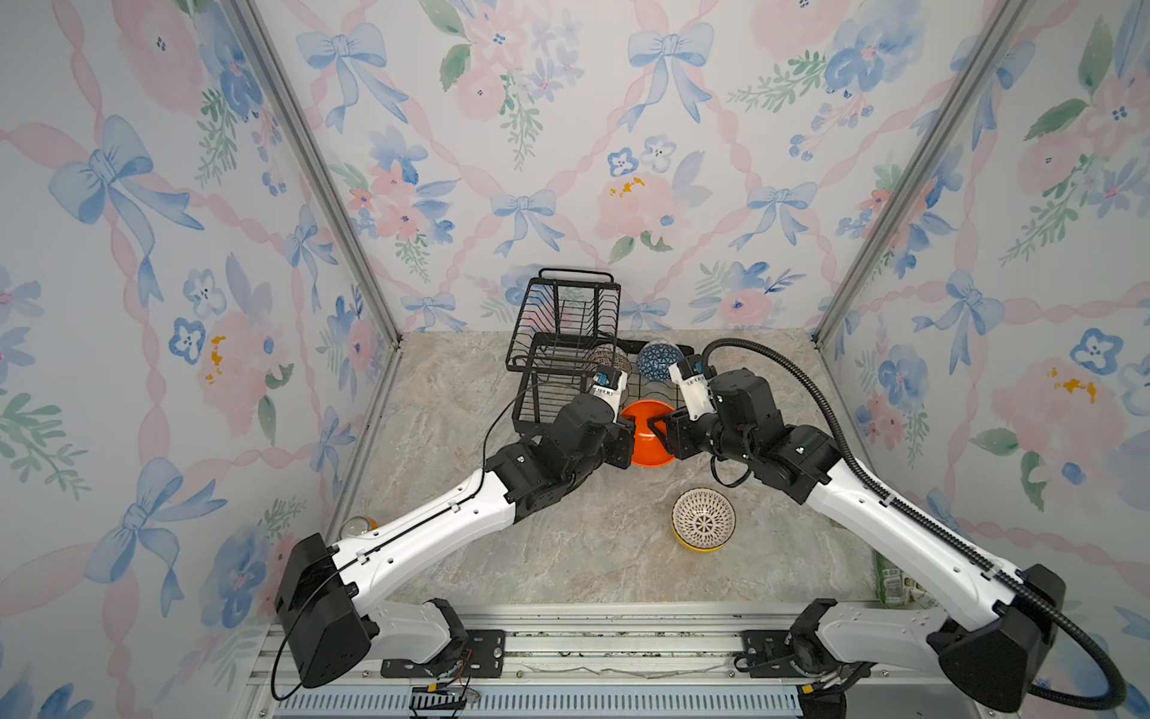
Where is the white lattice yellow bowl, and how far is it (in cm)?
(702, 519), 86.8 cm
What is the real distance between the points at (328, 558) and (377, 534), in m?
0.045
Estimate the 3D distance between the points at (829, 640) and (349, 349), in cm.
108.5
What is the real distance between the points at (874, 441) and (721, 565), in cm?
51.7
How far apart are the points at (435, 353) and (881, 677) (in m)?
1.145
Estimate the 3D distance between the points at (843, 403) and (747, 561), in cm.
54.9
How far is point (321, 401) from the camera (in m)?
0.926
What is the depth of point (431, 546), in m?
0.450
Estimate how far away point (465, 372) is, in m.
1.150
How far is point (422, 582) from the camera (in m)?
0.827
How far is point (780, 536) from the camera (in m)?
0.887
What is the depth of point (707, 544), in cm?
82.8
